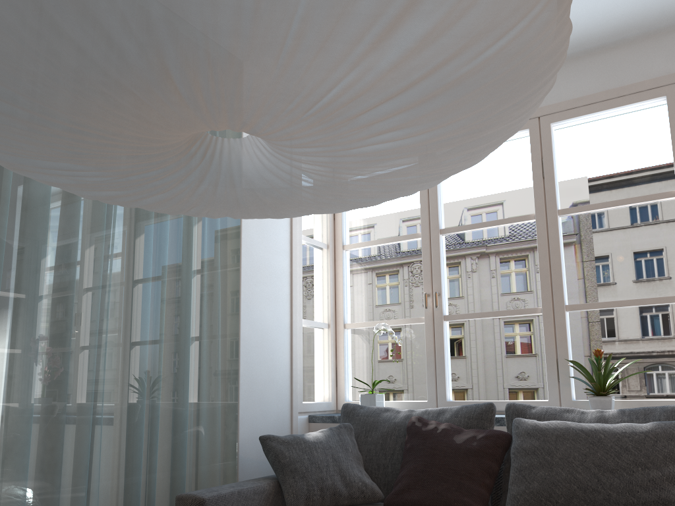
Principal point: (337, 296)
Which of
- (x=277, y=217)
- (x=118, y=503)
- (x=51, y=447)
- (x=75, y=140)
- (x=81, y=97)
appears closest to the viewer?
(x=81, y=97)

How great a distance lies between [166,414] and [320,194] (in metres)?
1.50

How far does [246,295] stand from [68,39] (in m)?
2.27

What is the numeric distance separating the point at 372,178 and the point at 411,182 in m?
0.14

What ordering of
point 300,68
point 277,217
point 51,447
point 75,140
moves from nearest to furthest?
point 300,68 < point 75,140 < point 277,217 < point 51,447

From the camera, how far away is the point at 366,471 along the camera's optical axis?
2766mm

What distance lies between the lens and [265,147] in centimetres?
134

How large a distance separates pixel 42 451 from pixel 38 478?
92mm

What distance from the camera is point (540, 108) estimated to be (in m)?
3.31

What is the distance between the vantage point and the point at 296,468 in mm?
2575

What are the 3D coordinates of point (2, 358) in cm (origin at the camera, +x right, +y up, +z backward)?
(-114, -21, -198)

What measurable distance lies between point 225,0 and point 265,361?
2518mm

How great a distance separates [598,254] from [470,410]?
5819 centimetres

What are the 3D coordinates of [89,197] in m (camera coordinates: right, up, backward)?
(-0.69, 0.27, -1.61)

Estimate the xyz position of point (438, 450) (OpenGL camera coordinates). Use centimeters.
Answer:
(44, -67, -254)

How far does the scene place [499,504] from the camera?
8.52 feet

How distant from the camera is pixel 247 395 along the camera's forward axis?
9.98ft

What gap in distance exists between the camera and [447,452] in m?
2.51

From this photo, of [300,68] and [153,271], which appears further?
[153,271]

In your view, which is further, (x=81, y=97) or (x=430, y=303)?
(x=430, y=303)

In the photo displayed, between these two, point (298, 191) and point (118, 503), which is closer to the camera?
point (298, 191)

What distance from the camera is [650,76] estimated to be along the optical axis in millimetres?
3044

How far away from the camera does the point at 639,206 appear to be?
175 feet
